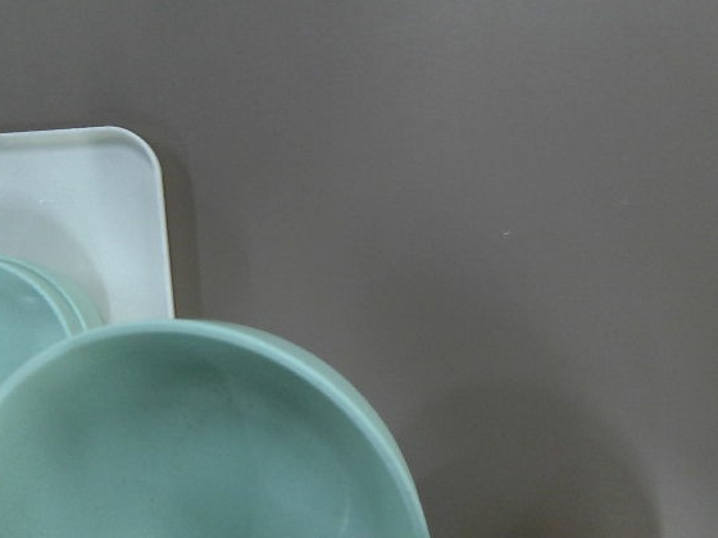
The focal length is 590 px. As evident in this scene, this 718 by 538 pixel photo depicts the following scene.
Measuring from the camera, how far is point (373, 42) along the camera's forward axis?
392 millimetres

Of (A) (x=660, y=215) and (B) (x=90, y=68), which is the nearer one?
(A) (x=660, y=215)

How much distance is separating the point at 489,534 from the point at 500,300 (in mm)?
170

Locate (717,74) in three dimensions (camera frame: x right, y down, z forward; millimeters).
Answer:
(229, -124, 370)

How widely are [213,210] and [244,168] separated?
0.04 metres

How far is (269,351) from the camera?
199 mm

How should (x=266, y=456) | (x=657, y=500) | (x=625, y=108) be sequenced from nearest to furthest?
(x=266, y=456) < (x=625, y=108) < (x=657, y=500)

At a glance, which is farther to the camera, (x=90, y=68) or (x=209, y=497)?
(x=90, y=68)

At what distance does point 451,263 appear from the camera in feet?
1.32

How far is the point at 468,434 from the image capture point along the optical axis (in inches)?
16.42

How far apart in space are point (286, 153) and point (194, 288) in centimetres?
11.7

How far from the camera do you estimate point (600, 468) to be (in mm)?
409

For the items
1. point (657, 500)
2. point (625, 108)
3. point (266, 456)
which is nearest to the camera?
point (266, 456)

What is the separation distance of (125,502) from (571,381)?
301 mm

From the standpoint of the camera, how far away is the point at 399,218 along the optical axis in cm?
40.4

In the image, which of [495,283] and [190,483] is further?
[495,283]

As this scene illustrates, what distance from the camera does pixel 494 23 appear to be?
1.251 feet

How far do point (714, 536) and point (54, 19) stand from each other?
58.3 centimetres

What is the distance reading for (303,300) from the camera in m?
0.42

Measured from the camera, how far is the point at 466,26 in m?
0.38

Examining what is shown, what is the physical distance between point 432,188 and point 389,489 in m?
0.25

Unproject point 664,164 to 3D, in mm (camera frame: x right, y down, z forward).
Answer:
(199, -68, 380)

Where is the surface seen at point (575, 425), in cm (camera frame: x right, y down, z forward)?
(14.9, 10.9, 40.8)
